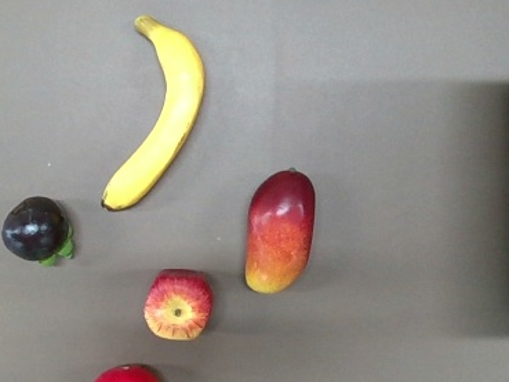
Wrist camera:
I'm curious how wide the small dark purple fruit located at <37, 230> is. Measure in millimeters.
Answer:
65 millimeters.
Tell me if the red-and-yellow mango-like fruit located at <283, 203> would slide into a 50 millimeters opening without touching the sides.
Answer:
No.
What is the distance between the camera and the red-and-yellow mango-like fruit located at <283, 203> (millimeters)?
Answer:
491 millimeters.
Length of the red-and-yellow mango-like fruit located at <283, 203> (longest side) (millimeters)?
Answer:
114 millimeters.
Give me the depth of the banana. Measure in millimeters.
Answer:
509 millimeters.
